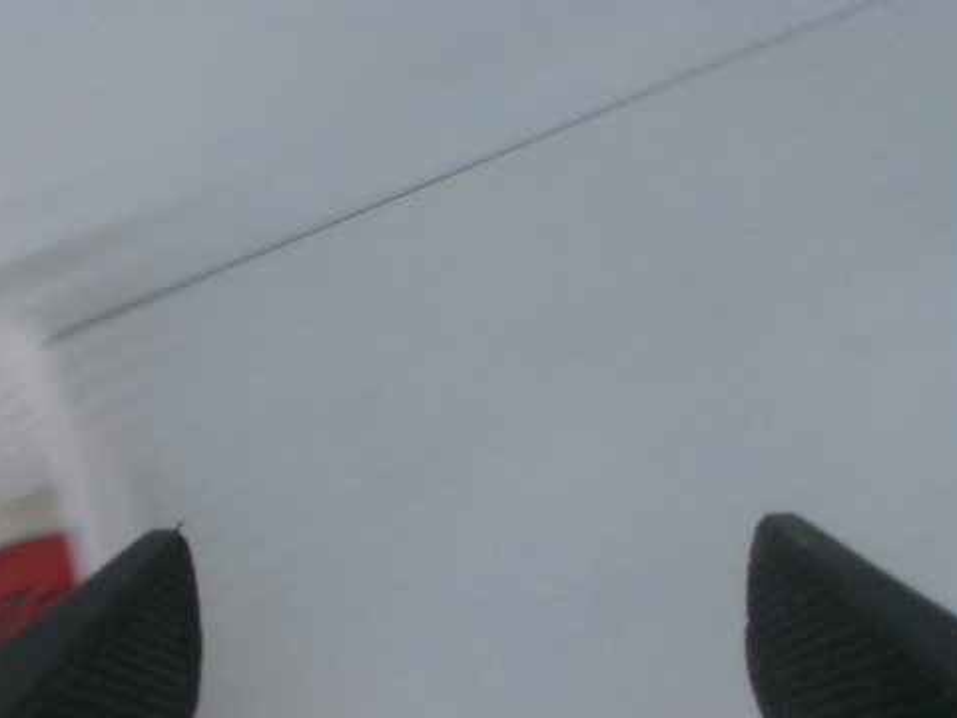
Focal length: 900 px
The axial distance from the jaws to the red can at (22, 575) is 26.2 cm.
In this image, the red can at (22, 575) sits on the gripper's left.
